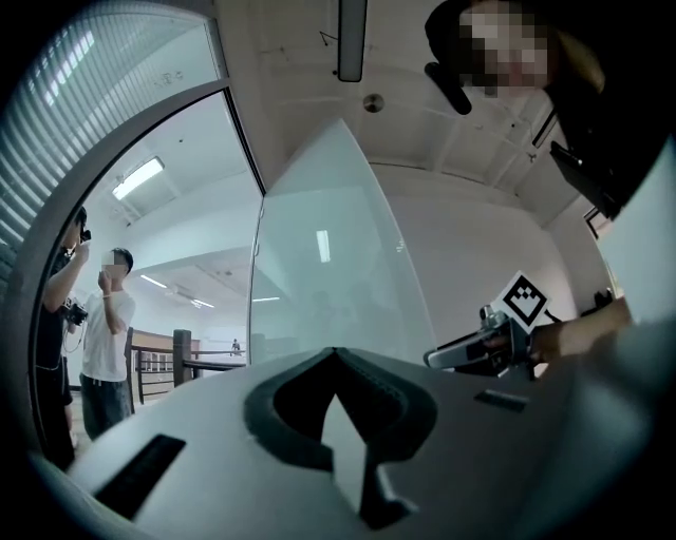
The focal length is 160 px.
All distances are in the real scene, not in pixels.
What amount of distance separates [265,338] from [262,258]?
45.6 cm

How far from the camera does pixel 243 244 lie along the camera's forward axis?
1580 mm

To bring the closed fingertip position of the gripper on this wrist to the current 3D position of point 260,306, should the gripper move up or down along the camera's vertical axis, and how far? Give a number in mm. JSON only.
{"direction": "down", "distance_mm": 146}

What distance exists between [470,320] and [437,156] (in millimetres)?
2346

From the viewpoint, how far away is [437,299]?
3.791 feet

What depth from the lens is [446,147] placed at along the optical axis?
1.699 metres

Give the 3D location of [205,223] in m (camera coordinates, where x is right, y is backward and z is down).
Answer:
(-1.724, -1.709, -0.611)

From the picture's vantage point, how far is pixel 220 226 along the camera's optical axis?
5.531ft

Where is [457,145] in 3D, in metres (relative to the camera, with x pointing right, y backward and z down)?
(1.965, -1.798, -2.016)

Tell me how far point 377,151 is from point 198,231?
2810 mm

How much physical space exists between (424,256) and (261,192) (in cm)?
151.4

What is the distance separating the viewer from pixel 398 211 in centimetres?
155.6

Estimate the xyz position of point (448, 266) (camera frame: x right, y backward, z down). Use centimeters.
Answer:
(102.5, -128.1, -2.7)

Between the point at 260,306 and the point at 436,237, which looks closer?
the point at 260,306

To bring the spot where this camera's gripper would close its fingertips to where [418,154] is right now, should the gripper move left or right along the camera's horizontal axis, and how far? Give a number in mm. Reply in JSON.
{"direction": "right", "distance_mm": 1345}

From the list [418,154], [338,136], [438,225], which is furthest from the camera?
[418,154]

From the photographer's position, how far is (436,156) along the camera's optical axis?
190.9 centimetres

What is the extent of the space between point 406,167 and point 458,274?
6.263ft

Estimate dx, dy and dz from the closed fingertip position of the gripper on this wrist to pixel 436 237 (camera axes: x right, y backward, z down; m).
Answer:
(0.991, -1.306, -0.367)

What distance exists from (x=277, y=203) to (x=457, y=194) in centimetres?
253.6

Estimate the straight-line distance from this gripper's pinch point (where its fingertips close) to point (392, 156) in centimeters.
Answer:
292.5

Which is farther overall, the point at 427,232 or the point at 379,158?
the point at 379,158

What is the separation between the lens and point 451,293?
117.5cm

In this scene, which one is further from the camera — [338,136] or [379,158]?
[379,158]

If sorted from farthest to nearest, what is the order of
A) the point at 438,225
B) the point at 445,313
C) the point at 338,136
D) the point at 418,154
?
the point at 418,154 > the point at 438,225 > the point at 445,313 > the point at 338,136

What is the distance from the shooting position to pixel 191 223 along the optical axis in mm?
1715

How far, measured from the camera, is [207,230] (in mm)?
1662
